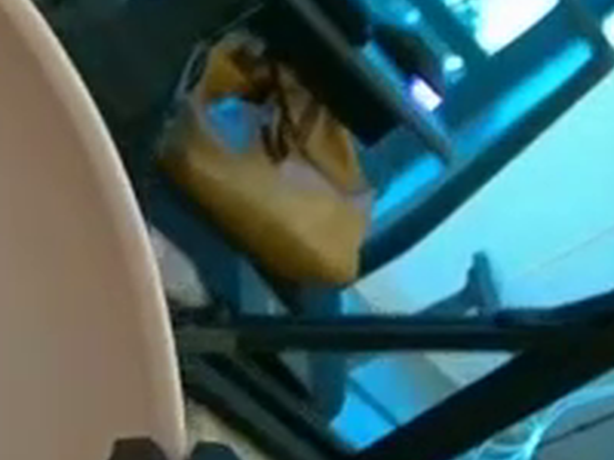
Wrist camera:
Q1. whether the surface at (544, 345) is farther from the viewer than the surface at (194, 59)
A1. yep

Q2. How much deeper does the surface at (247, 93) sit in the image than the surface at (554, 387) (millimeters)?
A2. ~883 mm

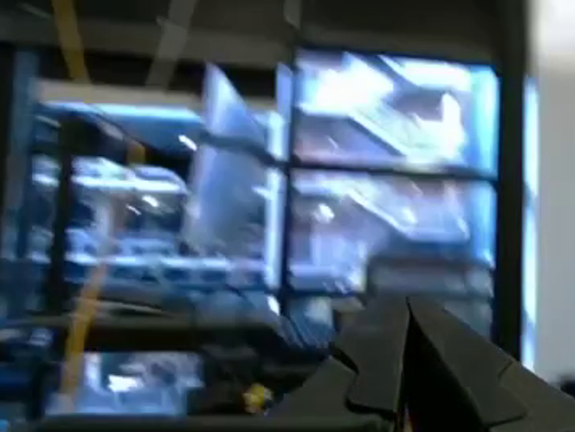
Q3. whether the surface at (137, 300) is farther from the viewer than the surface at (387, 21)
A3. nope

Q4. How much deeper does the surface at (419, 74) sit in the image than the surface at (68, 331) (millimeters)?
A4. ~2084 mm

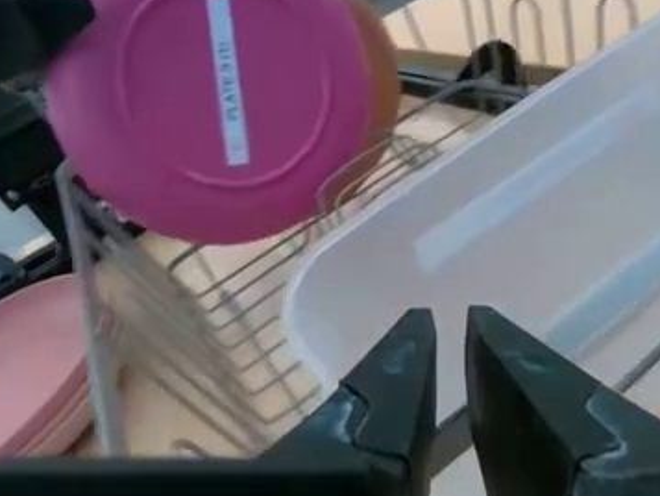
Q5. whether the surface at (568, 267) is farther from the viewer than the surface at (45, 372)
A5. nope

